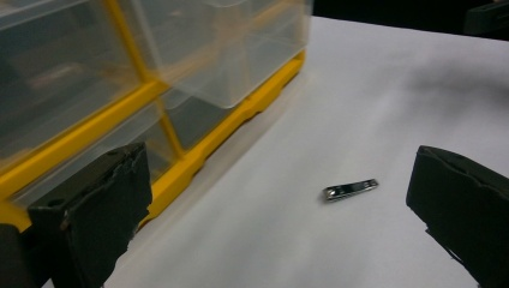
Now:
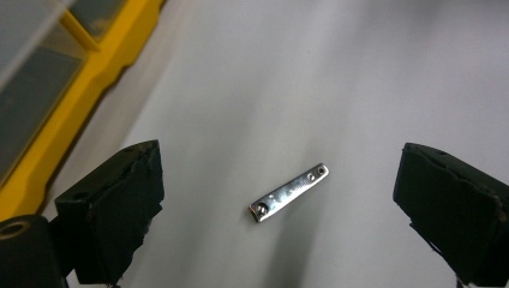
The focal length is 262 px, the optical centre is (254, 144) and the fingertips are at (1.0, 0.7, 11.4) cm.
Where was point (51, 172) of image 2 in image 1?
[208, 153]
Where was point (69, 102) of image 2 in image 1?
[228, 120]
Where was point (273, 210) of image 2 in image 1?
[339, 194]
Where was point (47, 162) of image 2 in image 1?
[210, 147]
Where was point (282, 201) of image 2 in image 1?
[346, 191]
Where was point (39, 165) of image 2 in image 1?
[207, 146]
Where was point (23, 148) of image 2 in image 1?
[203, 136]
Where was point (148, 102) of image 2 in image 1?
[267, 132]
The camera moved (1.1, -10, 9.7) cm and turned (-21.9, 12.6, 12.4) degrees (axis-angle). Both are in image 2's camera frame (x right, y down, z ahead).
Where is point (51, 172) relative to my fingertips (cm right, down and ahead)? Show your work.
In image 1: (208, 153)
Lens distortion: small
With the camera's turn undone = (208, 153) rotated by (21.9, -12.6, -12.4) degrees = (132, 65)
Disparity in y = 65 − 172 = -107 px
Pixels from centre = 65 − 144 = -79 px
Depth = (focal length × move down − pixels from centre × move ahead) ÷ disparity = (262 × (-10) − (-79) × 9.7) ÷ (-107) = (-2620 − (-766.3)) ÷ (-107) = -1853.7 ÷ (-107) = 17.3 cm
Right of the camera ≈ -13.6 cm
Down from the camera ≈ 1.9 cm
From the fingertips = (right, down, depth) − fingertips = (-13.6, 1.9, 17.3) − (1.0, 0.7, 11.4) = (-14.6, 1.2, 5.9) cm
Is that point where the fingertips would close? no
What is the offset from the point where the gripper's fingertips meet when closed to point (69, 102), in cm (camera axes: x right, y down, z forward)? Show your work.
In image 1: (228, 120)
Lens distortion: small
With the camera's turn undone = (228, 120) rotated by (21.9, -12.6, -12.4) degrees = (143, 20)
Disparity in y = 20 − 102 = -82 px
Pixels from centre = 20 − 144 = -124 px
Depth = (focal length × move down − pixels from centre × move ahead) ÷ disparity = (262 × (-10) − (-124) × 9.7) ÷ (-82) = (-2620 − (-1202.8)) ÷ (-82) = -1417.2 ÷ (-82) = 17.3 cm
Right of the camera ≈ -12.4 cm
Down from the camera ≈ -2.8 cm
From the fingertips = (right, down, depth) − fingertips = (-12.4, -2.8, 17.3) − (1.0, 0.7, 11.4) = (-13.4, -3.5, 5.9) cm
Is that point where the fingertips would close? no
